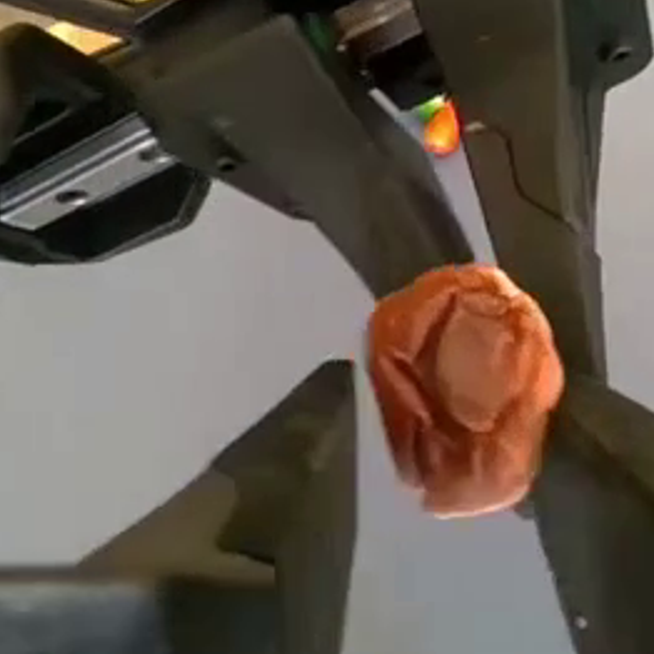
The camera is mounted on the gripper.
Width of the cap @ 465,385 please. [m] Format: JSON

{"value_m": 0.021}

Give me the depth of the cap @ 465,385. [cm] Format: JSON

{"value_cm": 9.2}

